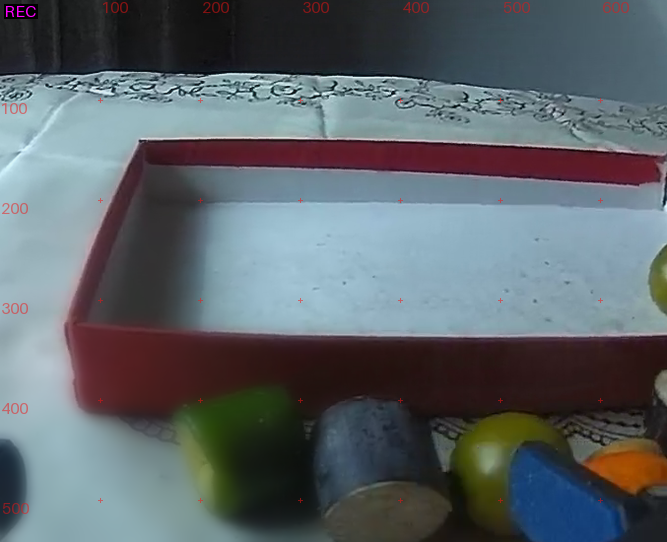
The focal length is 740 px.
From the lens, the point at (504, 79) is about 119 cm away.
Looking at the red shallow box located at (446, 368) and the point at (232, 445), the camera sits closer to the point at (232, 445).
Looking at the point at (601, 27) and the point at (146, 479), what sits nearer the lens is the point at (146, 479).
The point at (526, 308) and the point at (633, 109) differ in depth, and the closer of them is the point at (526, 308).
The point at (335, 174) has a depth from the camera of 39 cm.
